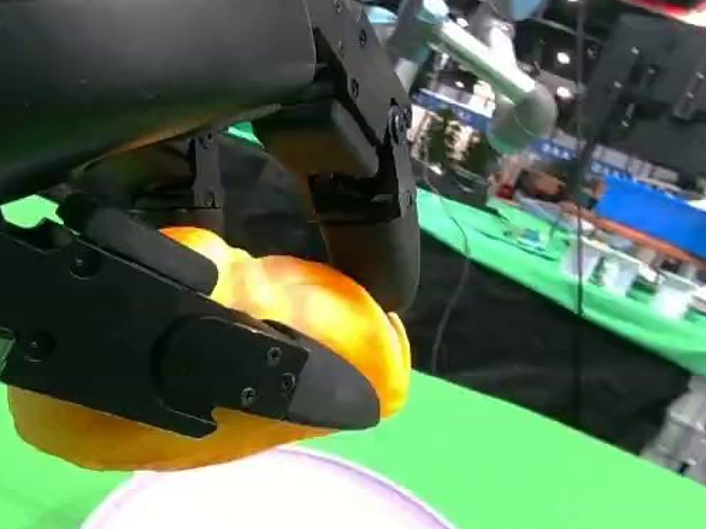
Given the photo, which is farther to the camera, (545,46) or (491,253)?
(545,46)

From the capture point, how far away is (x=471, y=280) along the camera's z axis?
868 mm

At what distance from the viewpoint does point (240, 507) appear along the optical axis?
26.8 centimetres

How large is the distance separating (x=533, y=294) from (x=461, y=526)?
0.57 metres

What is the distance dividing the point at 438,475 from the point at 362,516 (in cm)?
10.6

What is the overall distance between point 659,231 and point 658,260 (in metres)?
0.06

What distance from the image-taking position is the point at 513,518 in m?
0.36

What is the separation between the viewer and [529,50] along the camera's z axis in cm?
360.0

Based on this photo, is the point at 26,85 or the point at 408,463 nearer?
the point at 26,85

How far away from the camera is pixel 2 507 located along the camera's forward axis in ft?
0.74

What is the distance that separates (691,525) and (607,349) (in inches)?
17.12

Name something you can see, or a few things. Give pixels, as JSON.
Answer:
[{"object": "bread", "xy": [348, 326]}]

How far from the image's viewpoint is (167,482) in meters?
0.25

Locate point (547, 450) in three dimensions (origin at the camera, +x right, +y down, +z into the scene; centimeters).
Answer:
(16.2, 15.5, 47.7)

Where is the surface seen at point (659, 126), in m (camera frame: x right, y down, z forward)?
(1.159, -0.523, 2.132)

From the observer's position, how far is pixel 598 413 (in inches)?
34.45

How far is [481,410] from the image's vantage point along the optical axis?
1.645ft

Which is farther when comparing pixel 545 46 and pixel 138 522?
pixel 545 46
